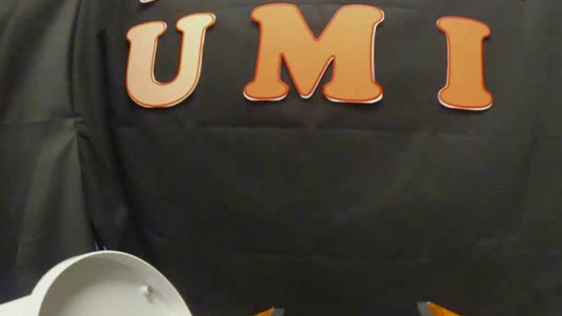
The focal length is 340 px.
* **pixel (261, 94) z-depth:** 41 inches
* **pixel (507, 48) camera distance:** 35 inches
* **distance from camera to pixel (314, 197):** 40 inches
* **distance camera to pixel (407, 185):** 38 inches
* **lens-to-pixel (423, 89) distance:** 37 inches
